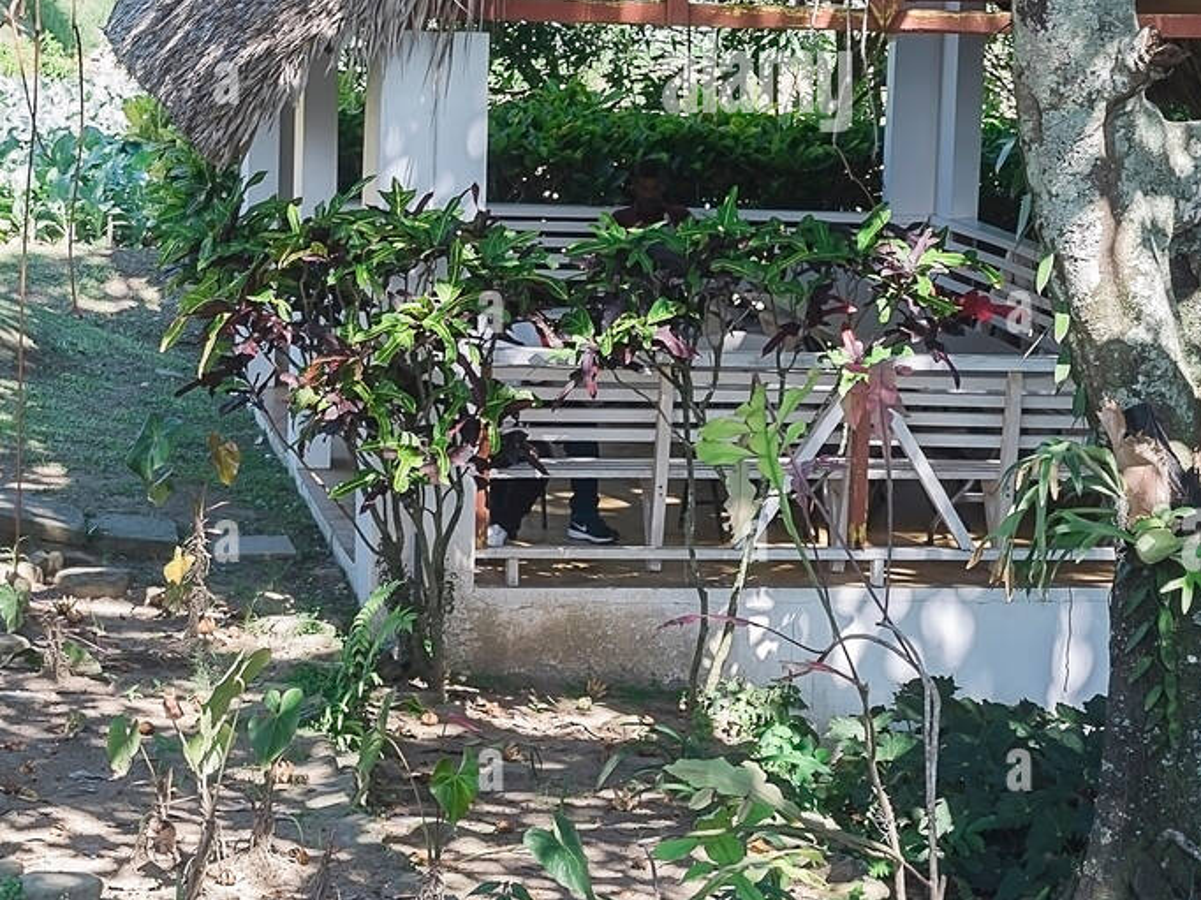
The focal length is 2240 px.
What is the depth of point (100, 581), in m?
7.801
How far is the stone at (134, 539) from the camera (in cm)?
833.6
